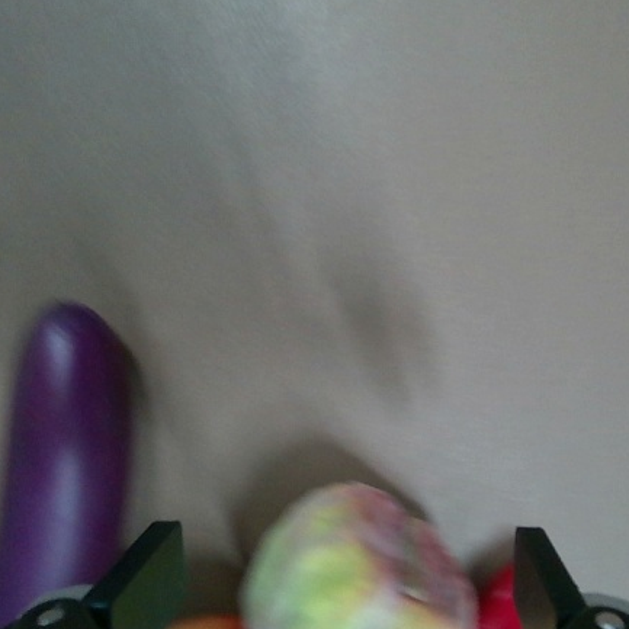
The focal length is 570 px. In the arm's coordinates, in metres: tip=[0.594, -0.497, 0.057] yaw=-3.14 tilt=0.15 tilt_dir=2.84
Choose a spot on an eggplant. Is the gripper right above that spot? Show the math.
Eggplant: pixel (69, 449)
Spot straight below the gripper: (345, 533)
Error right in the picture: about -0.081 m
Error up in the picture: about 0.032 m
Picture right, in the arm's axes = (cos(yaw), sin(yaw)) = (cos(-3.14), sin(-3.14)) = (-1.000, -0.002)
Picture up, in the arm's axes = (-sin(yaw), cos(yaw)) = (0.002, -1.000)
Move = error right * picture right + error up * picture up = -0.081 * (-1.000, -0.002) + 0.032 * (0.002, -1.000) = (0.081, -0.032) m
New position = tip + move = (0.594, -0.497) + (0.081, -0.032) = (0.675, -0.529) m
Distance to move = sqrt(0.081^2 + (-0.032)^2) = 0.087 m
Lined up (within 0.02 m)? 0.087 >= 0.02, so no
